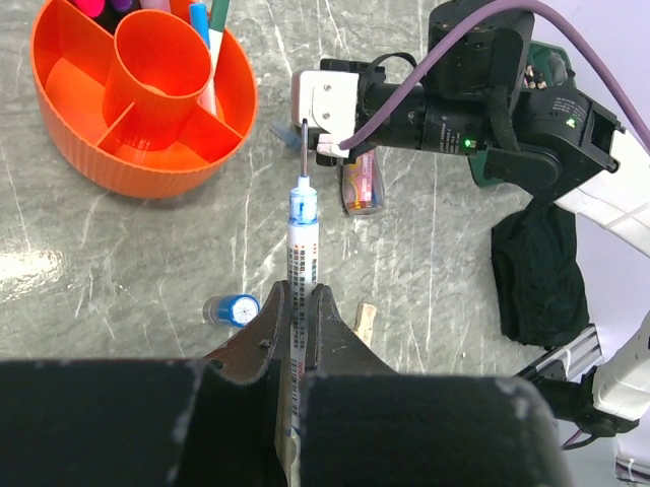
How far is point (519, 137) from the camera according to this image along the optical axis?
30.4 cm

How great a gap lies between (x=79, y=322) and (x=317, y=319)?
0.286 metres

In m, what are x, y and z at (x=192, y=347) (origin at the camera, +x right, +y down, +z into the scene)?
(-0.120, 0.093, 0.362)

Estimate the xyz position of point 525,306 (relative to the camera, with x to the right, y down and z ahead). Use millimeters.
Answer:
(324, 98, 635)

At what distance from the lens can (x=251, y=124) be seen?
1.027 ft

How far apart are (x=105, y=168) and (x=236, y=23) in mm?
258

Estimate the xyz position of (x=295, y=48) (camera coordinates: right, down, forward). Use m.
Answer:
(-0.035, -0.240, 0.479)

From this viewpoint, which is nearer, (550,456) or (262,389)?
(550,456)

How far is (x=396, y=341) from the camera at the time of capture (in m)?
0.509

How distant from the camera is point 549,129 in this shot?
293 mm

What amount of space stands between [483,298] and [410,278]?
0.171 m

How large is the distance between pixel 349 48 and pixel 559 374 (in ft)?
2.195

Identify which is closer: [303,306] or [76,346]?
[303,306]

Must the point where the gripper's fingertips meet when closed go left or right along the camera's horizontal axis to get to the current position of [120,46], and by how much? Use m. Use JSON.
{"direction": "left", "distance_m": 0.129}

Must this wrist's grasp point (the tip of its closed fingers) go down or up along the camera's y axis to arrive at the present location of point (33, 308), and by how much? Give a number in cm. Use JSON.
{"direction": "down", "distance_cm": 3.0}

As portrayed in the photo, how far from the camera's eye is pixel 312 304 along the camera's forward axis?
12.1cm

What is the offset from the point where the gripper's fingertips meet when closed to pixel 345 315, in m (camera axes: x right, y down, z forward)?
(0.032, 0.063, 0.319)

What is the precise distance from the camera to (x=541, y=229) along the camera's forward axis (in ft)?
2.353

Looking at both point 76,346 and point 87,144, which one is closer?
point 87,144

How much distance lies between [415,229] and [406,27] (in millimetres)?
322

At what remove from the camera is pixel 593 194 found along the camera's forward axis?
1.016ft

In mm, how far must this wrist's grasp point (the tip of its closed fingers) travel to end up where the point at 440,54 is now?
202

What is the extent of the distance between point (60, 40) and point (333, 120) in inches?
8.22

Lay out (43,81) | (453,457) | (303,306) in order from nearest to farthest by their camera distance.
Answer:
1. (453,457)
2. (303,306)
3. (43,81)

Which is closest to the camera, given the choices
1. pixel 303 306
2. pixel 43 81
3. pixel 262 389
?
pixel 262 389

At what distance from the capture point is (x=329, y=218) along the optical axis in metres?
0.475

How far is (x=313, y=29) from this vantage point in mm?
501
